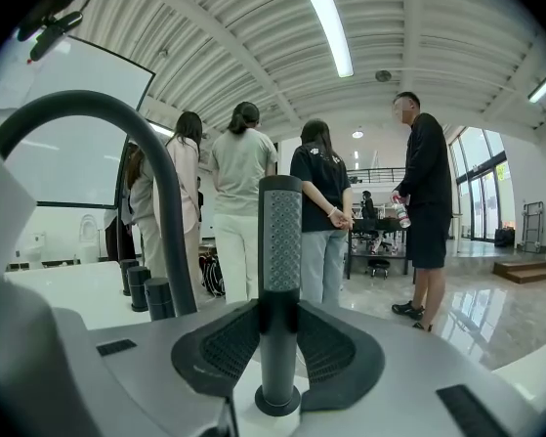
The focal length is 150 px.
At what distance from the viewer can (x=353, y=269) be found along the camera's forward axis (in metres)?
2.128

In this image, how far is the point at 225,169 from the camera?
772 mm

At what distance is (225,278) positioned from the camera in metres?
0.829

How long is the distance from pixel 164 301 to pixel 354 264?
2.532 m

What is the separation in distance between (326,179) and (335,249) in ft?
1.443

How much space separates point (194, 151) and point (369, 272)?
8.362 feet

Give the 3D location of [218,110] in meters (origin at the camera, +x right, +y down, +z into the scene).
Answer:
(-1.034, -2.037, 2.400)

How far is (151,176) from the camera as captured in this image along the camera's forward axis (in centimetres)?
92.4

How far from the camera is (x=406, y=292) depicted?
3.828ft

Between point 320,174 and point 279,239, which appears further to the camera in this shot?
point 320,174

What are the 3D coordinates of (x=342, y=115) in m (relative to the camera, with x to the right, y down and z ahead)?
(1.235, -1.892, 2.261)

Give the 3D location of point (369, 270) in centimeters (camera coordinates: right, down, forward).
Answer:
(146.8, 77.0, 190.2)

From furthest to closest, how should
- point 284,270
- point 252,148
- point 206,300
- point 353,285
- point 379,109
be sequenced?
point 379,109
point 353,285
point 206,300
point 252,148
point 284,270

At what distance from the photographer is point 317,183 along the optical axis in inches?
32.97

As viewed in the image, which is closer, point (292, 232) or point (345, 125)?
point (292, 232)

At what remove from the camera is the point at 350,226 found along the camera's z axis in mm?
791

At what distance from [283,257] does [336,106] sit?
3125 mm

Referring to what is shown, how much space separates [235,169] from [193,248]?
592mm

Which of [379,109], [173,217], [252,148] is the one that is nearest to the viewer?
[173,217]

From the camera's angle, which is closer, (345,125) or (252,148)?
(252,148)

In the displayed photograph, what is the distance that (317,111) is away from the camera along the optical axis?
7.899ft

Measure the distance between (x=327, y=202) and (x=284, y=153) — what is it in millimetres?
2764

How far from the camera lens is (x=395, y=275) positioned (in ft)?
5.631
